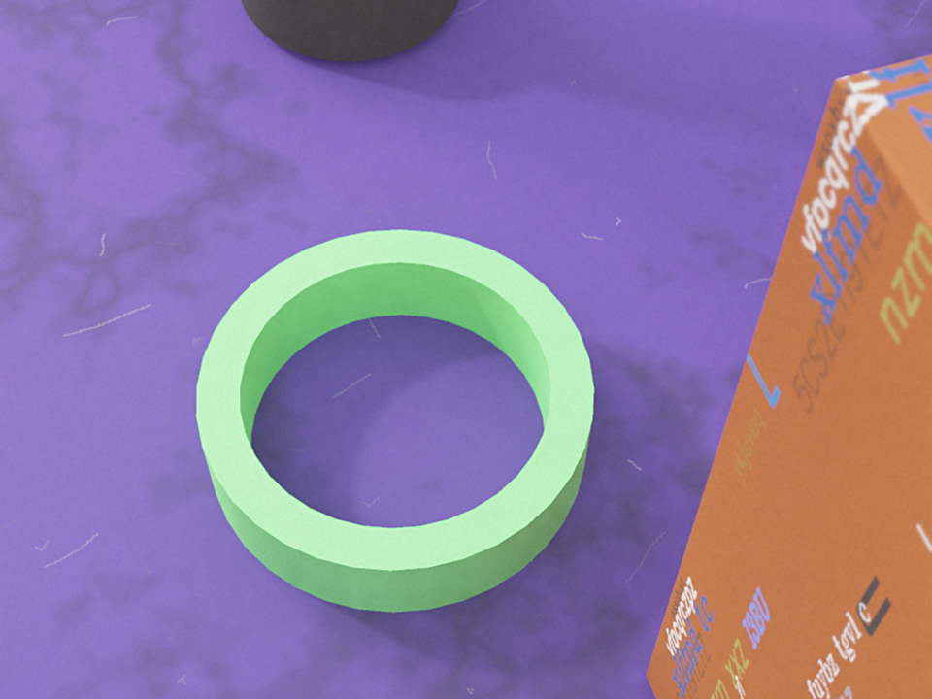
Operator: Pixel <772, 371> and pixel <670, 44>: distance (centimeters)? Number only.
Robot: 25.6
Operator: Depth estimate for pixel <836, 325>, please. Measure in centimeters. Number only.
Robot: 19.3
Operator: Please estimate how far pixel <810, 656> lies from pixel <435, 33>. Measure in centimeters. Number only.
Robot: 27.4
